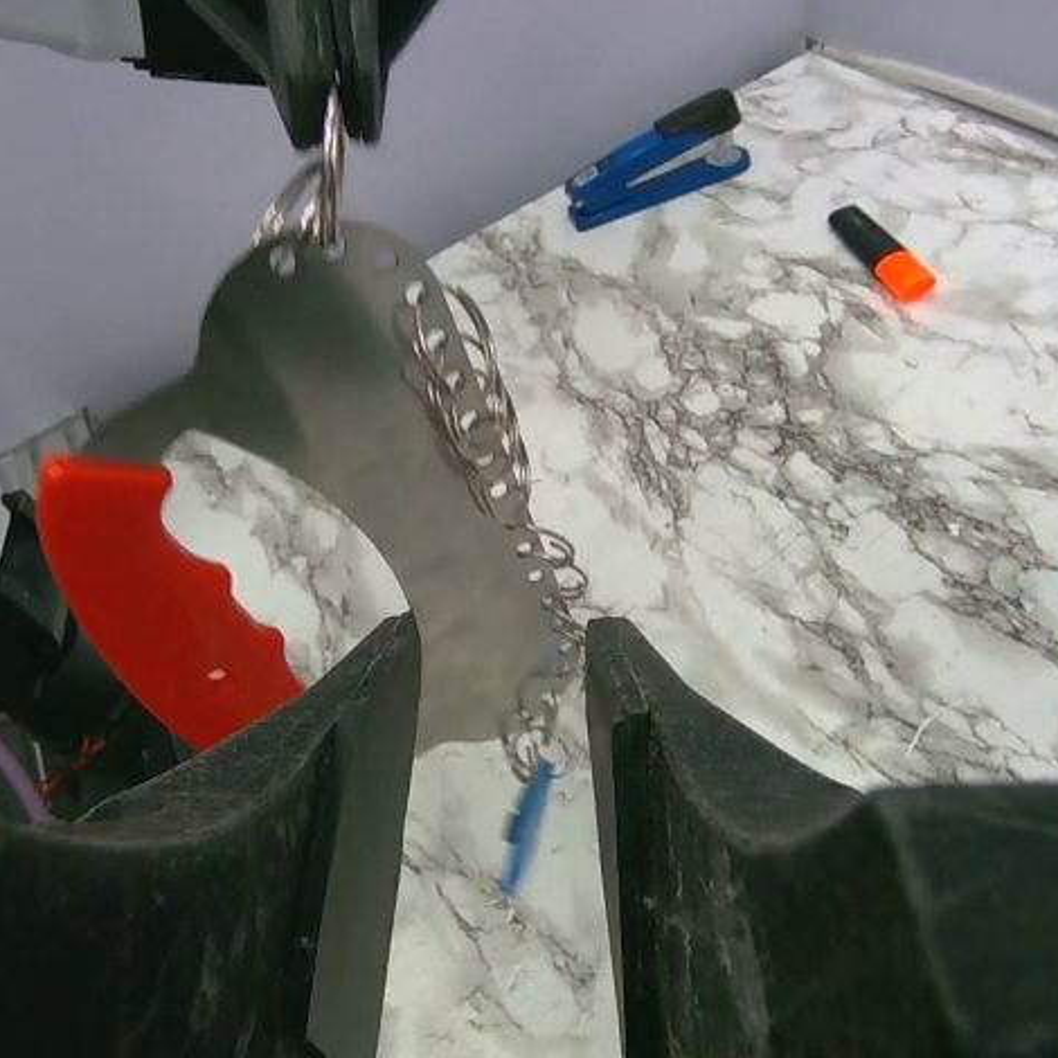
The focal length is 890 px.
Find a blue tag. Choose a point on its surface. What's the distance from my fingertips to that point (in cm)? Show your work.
Where the fingertips would meet: at (501, 631), depth: about 14.9 cm
Blue tag: at (525, 822), depth: about 42.5 cm
Forward = object depth - fingertip depth = 42.5 - 14.9 = 27.6 cm
Right of the fingertips: about -0.1 cm
Down from the fingertips: about 12.6 cm
Straight-line distance = sqrt(forward^2 + right^2 + down^2) = sqrt(27.6^2 + (-0.1)^2 + 12.6^2) = 30.3 cm
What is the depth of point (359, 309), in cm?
14.2
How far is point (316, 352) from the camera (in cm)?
14.5
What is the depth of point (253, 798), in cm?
7.5
